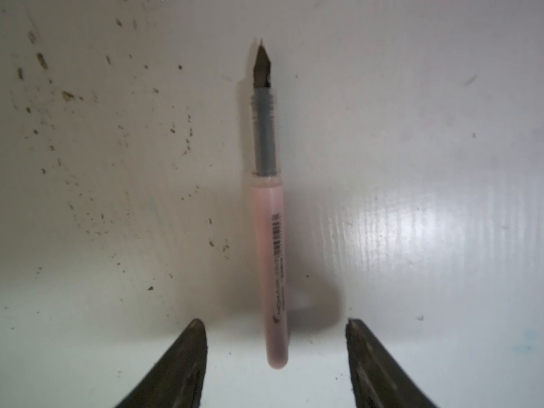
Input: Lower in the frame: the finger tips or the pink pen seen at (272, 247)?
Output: The finger tips are lower in the frame.
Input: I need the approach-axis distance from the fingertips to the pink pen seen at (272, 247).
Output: The pink pen seen at (272, 247) lies ahead of the gripper tips, along the gripper axis, by 1.5 centimetres.
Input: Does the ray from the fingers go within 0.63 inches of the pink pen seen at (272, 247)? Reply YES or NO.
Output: NO
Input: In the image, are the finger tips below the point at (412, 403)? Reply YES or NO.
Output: NO.
